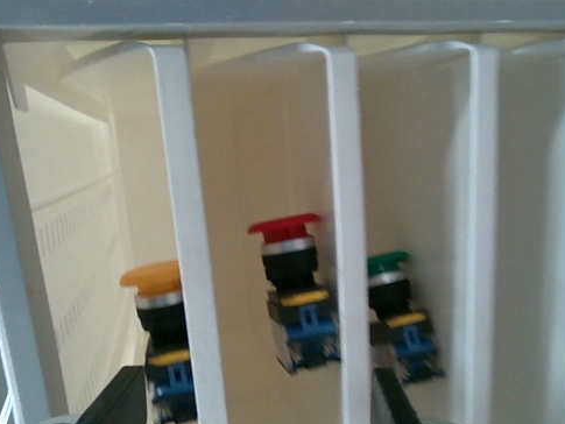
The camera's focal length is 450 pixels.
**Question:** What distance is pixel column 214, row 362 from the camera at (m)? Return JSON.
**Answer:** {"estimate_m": 0.174}

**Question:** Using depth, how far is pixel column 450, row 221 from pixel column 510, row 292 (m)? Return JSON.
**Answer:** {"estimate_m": 0.085}

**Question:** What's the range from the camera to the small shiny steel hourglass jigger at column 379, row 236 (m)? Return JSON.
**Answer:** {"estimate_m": null}

